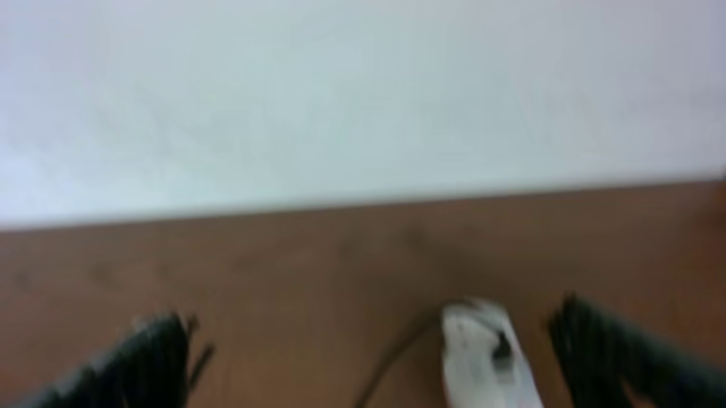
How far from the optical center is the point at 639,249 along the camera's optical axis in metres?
0.46

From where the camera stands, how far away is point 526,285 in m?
0.43

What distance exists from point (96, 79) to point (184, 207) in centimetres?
20.5

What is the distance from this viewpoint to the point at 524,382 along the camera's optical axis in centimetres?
30.1

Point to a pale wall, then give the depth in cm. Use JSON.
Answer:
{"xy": [363, 102], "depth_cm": 45.9}

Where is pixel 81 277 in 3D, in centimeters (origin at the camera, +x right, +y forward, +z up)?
(-37.0, 48.5, -10.0)

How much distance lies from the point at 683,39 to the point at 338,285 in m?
0.49

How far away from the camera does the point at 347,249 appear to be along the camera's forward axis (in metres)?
0.49

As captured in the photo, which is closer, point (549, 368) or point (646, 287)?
point (549, 368)

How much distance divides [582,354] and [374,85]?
0.40m

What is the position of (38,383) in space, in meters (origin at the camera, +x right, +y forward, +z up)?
(-0.336, 0.382, -0.190)

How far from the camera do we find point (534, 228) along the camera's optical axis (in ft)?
1.63

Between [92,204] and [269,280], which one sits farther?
[92,204]

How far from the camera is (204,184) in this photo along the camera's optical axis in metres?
0.53

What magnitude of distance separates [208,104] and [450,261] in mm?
358

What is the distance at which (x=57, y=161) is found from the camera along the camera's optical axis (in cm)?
49.4

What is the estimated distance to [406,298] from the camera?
426 mm

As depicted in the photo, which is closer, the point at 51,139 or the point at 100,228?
the point at 51,139
